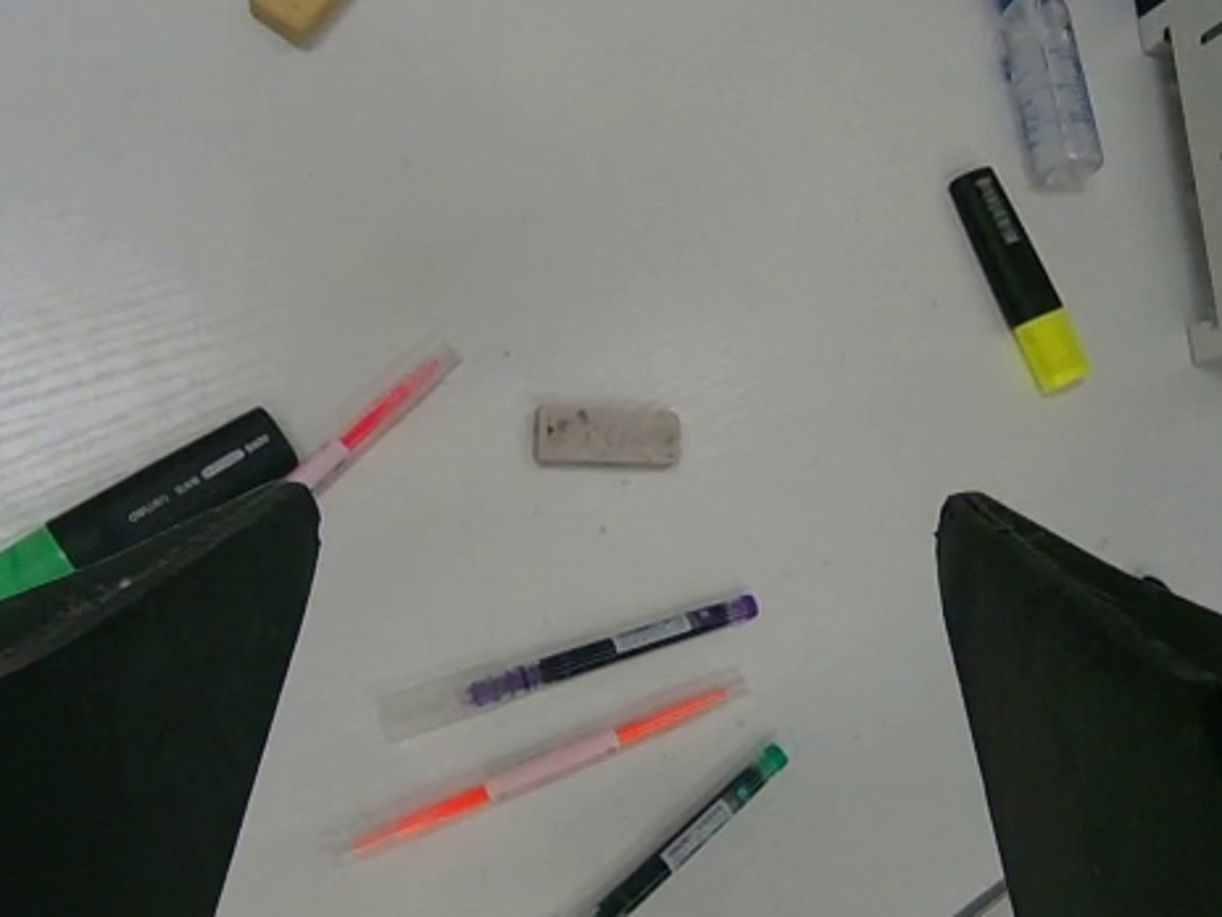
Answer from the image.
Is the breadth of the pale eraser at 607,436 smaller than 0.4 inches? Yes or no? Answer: No.
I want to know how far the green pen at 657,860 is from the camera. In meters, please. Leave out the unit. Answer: 0.356
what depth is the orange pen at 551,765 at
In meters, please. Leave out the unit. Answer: 0.351
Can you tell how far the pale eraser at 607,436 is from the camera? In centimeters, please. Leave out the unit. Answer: 37.8
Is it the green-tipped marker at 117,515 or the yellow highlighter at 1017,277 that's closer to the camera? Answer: green-tipped marker
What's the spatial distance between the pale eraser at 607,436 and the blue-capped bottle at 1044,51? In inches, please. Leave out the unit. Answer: 11.1
